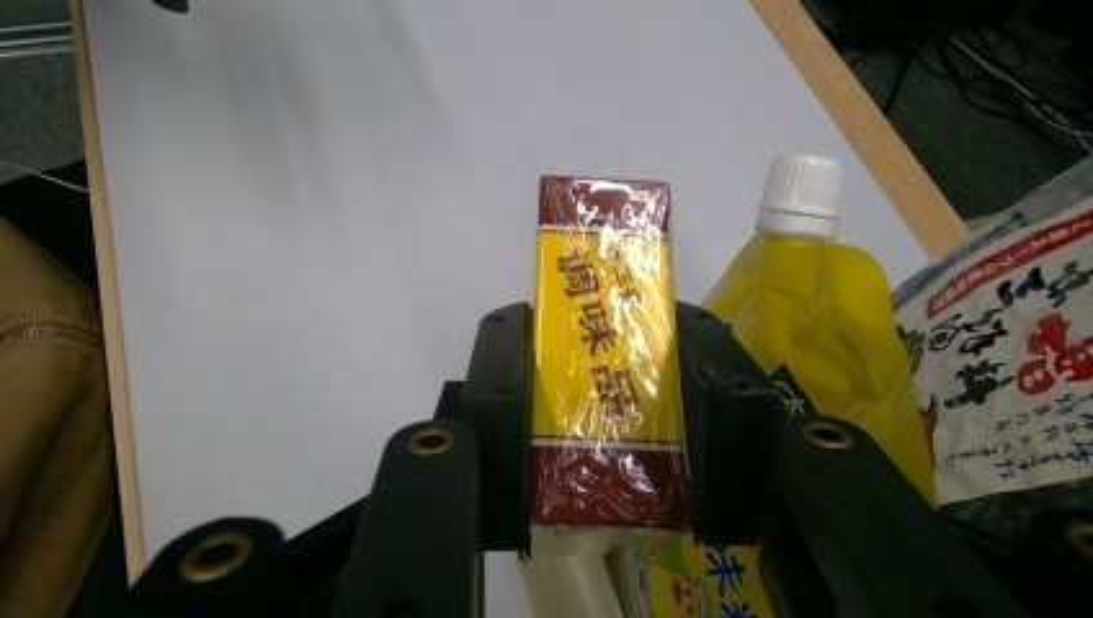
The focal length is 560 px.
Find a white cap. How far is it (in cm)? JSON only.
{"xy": [802, 196], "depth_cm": 14.6}
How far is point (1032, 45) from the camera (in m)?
1.650
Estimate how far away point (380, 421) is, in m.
0.300
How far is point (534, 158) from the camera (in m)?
0.387
